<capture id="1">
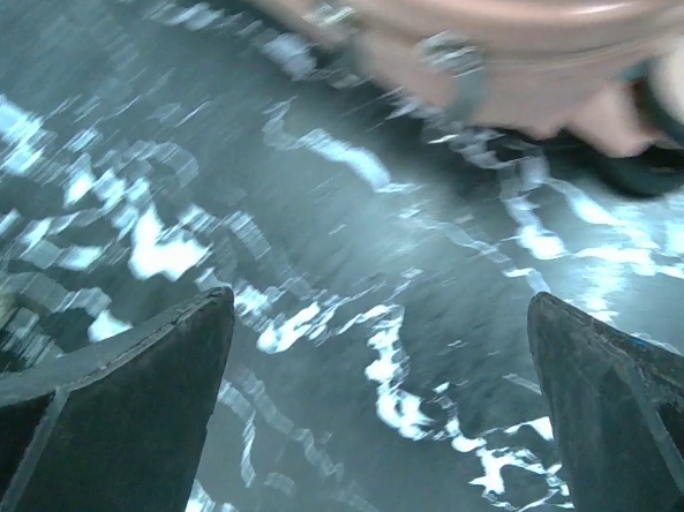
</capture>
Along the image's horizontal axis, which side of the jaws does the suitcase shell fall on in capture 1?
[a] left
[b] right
[b]

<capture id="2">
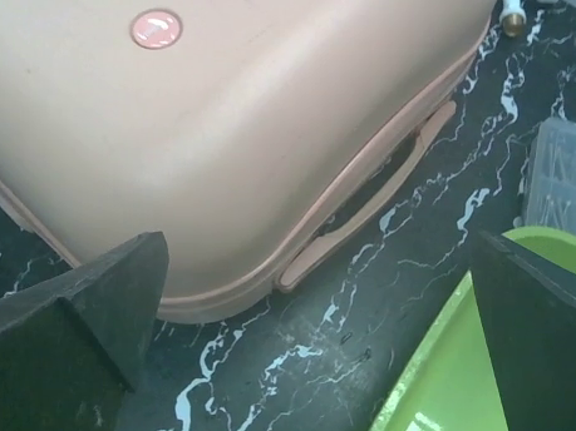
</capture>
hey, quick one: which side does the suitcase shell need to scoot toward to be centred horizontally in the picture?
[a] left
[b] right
[b]

